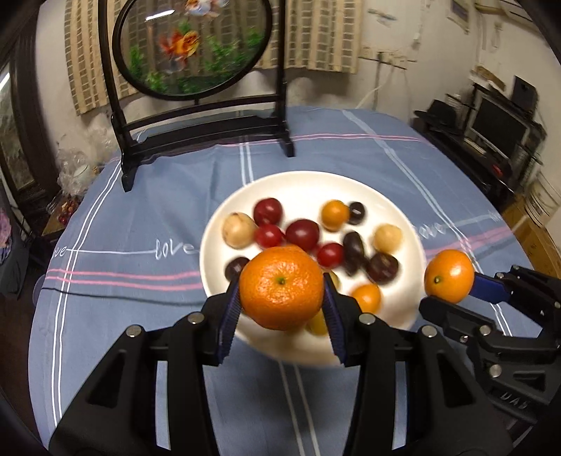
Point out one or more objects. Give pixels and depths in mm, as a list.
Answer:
- white plate (305,184): 306 mm
- blue cloth (140,218): 287 mm
- smaller orange (449,274): 95 mm
- mandarin (281,277): 96 mm
- black stand (203,130): 390 mm

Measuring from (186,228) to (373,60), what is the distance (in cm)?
121.2

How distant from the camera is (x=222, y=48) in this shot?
11.18 inches

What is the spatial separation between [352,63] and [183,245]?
1001mm

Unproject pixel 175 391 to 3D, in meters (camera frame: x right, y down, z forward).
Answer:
(-0.029, 0.047, 0.041)

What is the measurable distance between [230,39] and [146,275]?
0.402 metres

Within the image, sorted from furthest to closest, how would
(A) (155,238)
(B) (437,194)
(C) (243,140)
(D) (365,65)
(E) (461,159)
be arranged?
(D) (365,65) > (E) (461,159) > (C) (243,140) > (B) (437,194) > (A) (155,238)

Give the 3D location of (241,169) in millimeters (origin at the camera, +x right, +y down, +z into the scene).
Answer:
(-69, -95, 373)

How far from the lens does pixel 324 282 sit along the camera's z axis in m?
0.106

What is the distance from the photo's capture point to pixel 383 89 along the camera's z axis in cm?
95.1

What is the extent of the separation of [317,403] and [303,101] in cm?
114.9

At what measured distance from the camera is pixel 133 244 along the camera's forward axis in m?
0.251

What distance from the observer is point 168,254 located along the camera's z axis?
0.239 m

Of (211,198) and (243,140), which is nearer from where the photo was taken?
(211,198)

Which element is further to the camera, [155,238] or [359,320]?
[155,238]

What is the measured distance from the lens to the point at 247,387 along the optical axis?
5.95 inches

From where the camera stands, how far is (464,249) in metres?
0.244

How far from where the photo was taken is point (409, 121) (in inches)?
43.41
